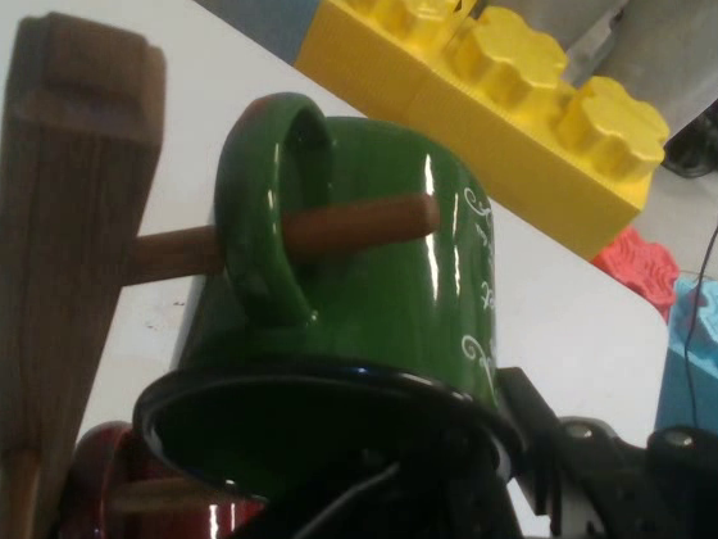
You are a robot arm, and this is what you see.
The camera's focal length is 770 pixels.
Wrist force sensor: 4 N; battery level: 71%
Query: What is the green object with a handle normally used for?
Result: Holding drinks
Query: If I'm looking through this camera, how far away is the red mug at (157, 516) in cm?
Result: 26.3 cm
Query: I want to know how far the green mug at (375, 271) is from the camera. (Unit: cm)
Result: 15.6 cm
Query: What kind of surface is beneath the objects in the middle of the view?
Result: It is a smooth white tabletop.
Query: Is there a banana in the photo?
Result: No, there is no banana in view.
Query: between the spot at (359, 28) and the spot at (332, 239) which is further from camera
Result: the spot at (359, 28)
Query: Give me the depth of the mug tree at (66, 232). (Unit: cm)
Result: 13.0 cm
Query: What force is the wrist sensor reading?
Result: The wrist force sensor reads 4 N.
